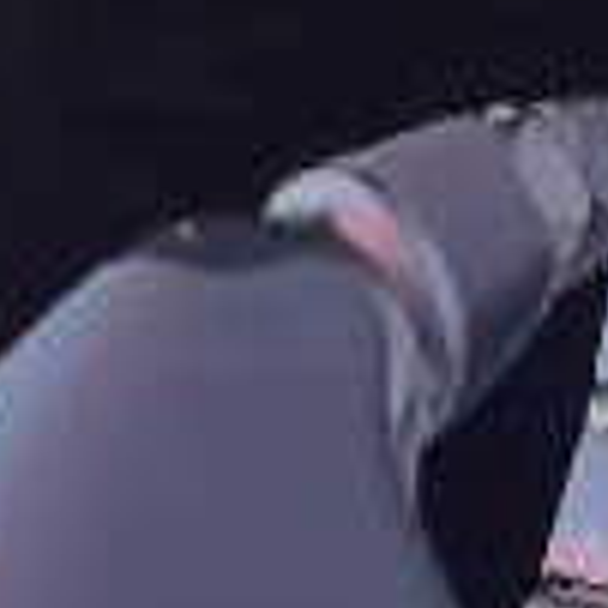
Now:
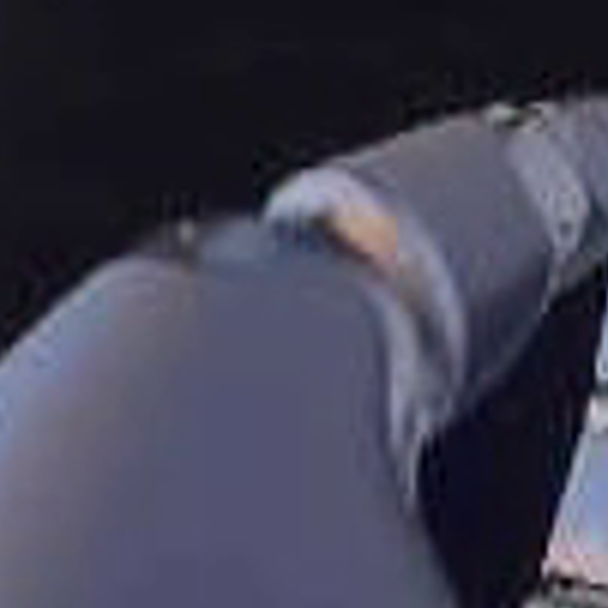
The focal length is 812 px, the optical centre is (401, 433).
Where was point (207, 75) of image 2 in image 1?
[218, 52]
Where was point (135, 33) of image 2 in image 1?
[144, 13]
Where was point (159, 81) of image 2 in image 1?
[169, 60]
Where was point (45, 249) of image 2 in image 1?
[56, 234]
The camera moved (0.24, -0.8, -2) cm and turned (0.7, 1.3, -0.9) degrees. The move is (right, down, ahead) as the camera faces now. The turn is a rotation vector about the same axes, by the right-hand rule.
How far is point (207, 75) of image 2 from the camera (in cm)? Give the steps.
In image 1: (218, 52)
Lens distortion: too large to triangulate
Depth by eye ≈ 97.1 cm
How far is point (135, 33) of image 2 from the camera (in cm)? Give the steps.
In image 1: (144, 13)
Lens distortion: too large to triangulate
Depth by eye ≈ 104.6 cm
